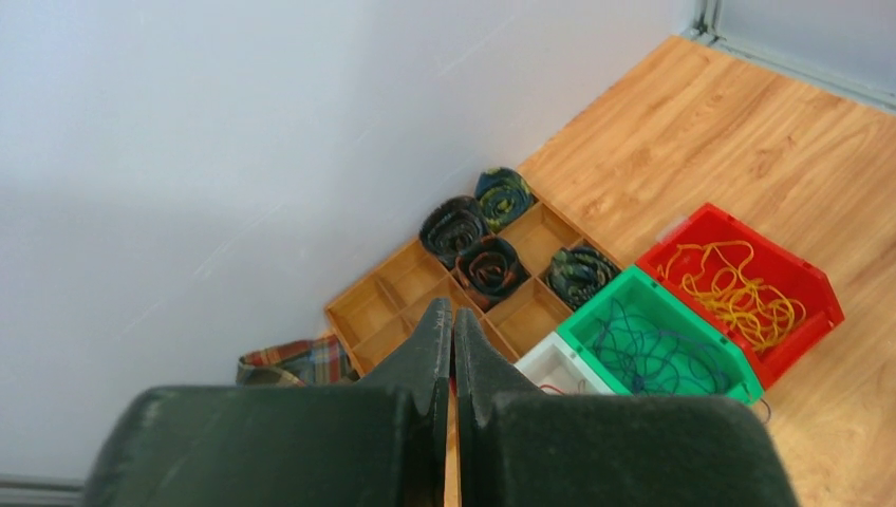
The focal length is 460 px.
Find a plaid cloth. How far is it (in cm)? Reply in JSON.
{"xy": [489, 271], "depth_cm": 62.3}
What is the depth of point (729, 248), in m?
0.522
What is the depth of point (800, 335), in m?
0.473
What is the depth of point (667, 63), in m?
0.767
